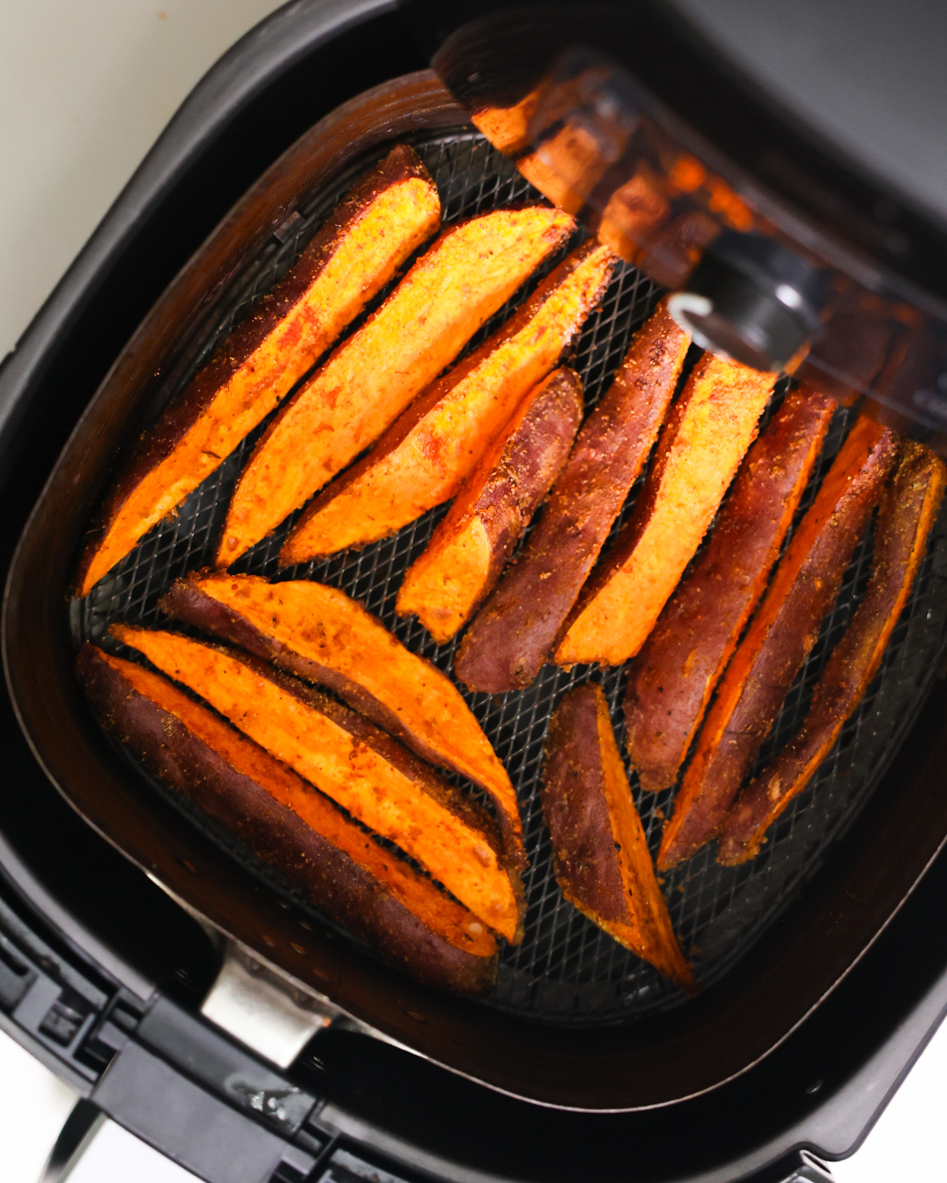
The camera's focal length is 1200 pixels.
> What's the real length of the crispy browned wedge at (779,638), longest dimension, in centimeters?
About 11.7 centimetres
